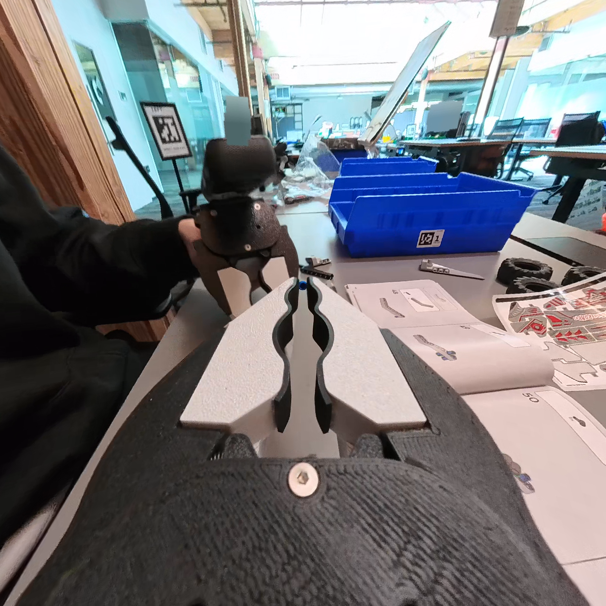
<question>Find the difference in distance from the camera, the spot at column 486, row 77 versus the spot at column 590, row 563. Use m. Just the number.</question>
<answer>3.35</answer>
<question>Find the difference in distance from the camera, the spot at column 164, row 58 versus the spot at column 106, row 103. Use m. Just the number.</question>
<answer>0.76</answer>
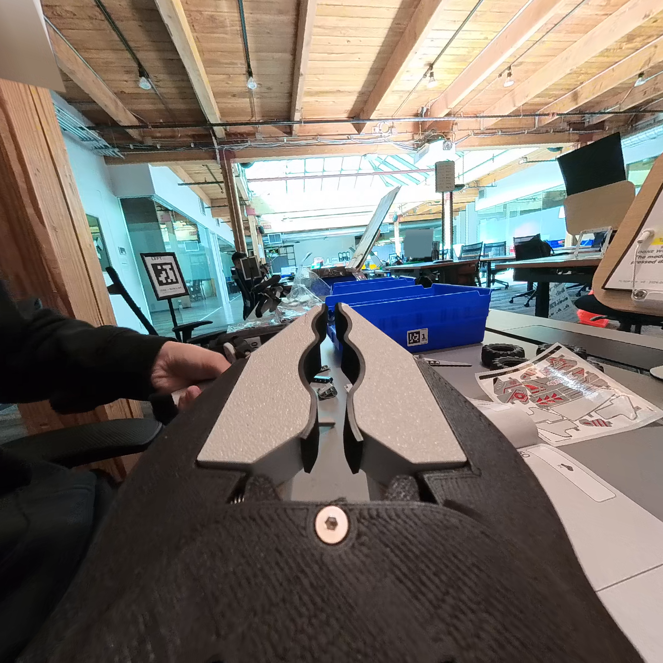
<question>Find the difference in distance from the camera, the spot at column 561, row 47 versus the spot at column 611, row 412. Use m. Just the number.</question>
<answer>3.37</answer>
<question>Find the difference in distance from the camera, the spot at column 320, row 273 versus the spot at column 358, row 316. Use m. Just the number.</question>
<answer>1.53</answer>
